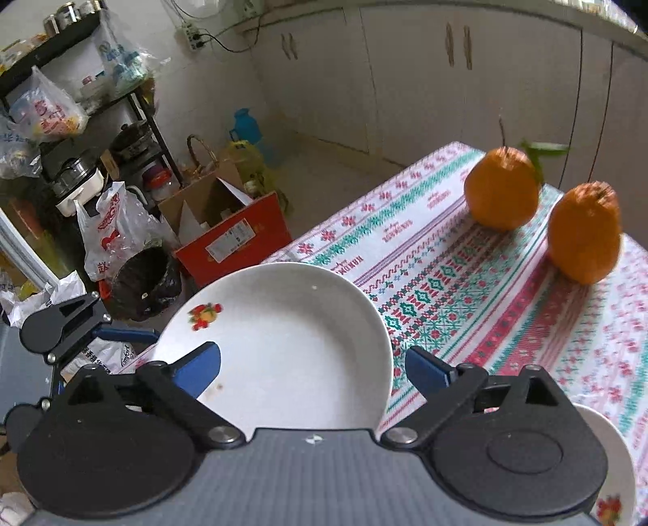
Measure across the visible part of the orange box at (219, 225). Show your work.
True size ≈ 28.3 cm
Opposite edges: (175, 255), (268, 194)
Apparent size = √((268 - 175)² + (255 - 194)²) = 111 px
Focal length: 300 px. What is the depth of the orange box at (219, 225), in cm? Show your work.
Distance from the camera = focal length × true size / apparent size = 300 × 28.3 / 111 = 76.5 cm
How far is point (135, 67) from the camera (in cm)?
73.4
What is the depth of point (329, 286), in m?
0.225
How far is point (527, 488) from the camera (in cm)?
3.2
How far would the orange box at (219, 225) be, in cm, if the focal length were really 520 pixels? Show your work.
Distance from the camera = focal length × true size / apparent size = 520 × 28.3 / 111 = 132.6 cm
